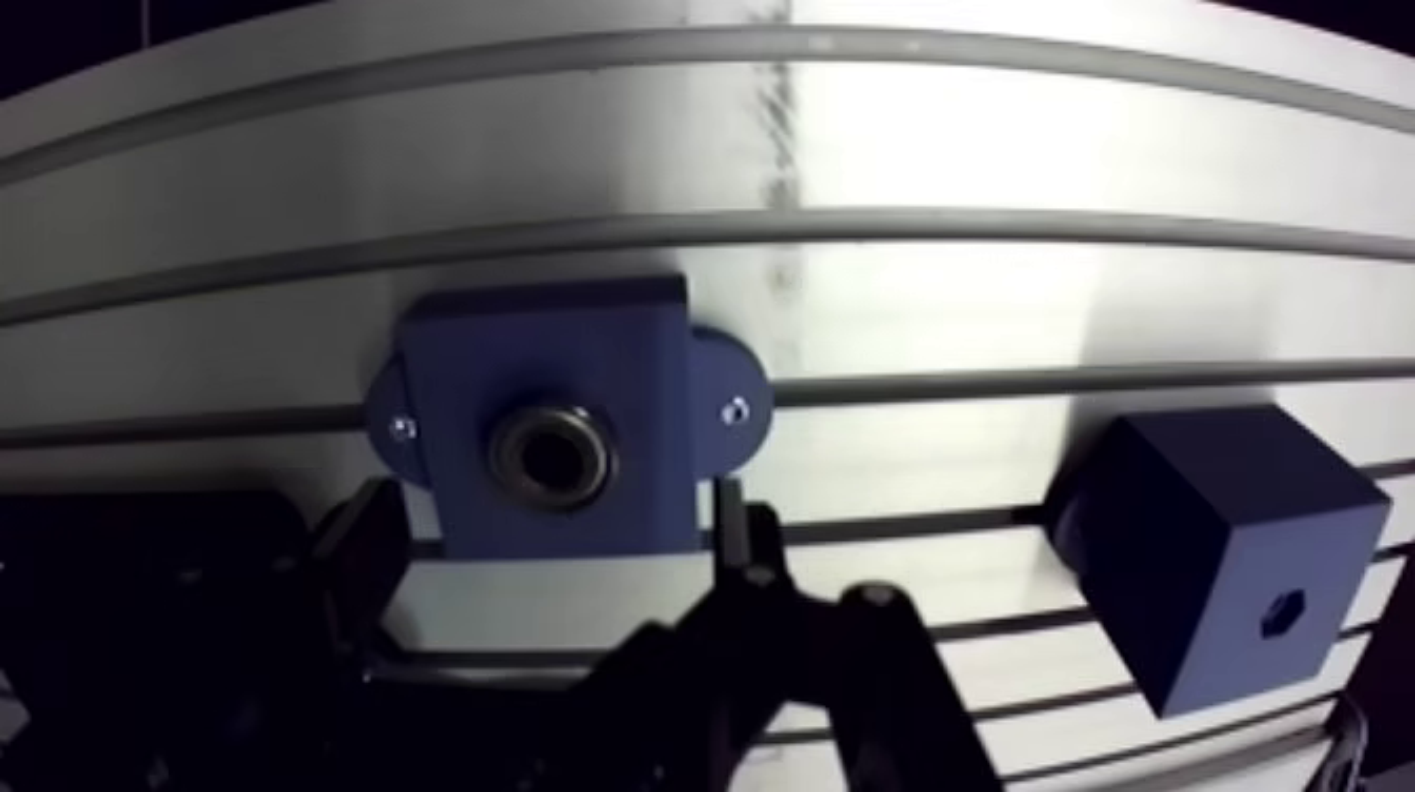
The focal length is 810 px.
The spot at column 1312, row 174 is 0 centimetres above the tabletop.
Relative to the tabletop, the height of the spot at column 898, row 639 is 13 centimetres.
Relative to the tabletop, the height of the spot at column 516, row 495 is 3 centimetres.
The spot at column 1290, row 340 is 0 centimetres above the tabletop.
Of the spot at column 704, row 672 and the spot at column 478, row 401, the spot at column 704, row 672 is higher.
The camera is 21 centimetres above the tabletop.
